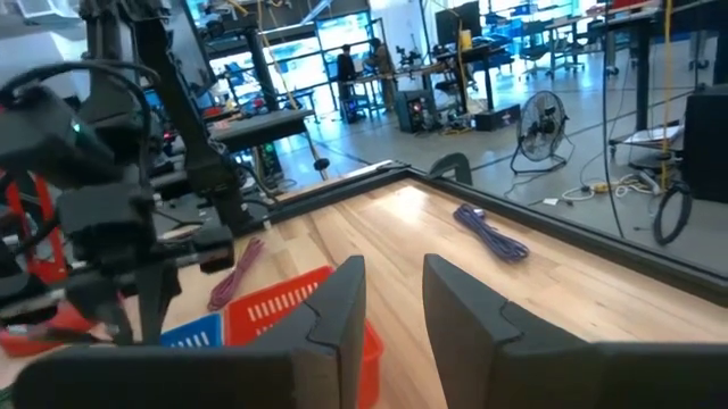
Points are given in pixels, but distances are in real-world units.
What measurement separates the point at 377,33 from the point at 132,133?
5.033m

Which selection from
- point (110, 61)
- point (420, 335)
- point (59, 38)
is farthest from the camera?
point (59, 38)

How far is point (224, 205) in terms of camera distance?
67.5 cm

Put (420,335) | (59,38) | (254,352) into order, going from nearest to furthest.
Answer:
(254,352), (420,335), (59,38)

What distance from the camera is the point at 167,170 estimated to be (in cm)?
114.5

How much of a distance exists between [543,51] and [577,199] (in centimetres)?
325.6

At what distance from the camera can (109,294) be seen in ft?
0.944

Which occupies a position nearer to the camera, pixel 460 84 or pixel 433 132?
pixel 460 84

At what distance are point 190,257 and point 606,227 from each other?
7.193 ft

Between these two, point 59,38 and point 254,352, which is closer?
point 254,352

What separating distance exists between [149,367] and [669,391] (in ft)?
0.166

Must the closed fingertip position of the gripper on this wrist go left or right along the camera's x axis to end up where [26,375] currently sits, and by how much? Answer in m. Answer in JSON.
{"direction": "left", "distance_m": 0.042}

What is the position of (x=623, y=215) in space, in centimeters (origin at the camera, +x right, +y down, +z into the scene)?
(145.8, 4.4, 202.2)

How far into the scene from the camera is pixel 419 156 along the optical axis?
12.302ft

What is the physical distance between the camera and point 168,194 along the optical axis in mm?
1071

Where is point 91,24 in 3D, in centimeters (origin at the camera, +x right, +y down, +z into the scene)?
(-31.1, -21.2, 42.2)

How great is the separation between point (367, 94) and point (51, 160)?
5.149m

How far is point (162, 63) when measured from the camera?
1.792 feet

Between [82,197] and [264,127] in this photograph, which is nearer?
[82,197]

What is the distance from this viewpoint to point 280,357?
3.5 centimetres

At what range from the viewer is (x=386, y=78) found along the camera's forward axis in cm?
457.4

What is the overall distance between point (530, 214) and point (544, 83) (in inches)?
208.02

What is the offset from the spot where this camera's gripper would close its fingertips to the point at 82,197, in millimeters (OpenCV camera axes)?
(-216, -26, 161)

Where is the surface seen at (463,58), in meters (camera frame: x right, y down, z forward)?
(1.135, -1.642, 4.049)

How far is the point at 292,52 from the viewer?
4786 mm

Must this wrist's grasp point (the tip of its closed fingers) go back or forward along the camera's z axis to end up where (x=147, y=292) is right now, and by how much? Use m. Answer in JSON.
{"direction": "forward", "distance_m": 0.188}

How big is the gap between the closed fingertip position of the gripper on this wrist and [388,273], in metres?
0.356
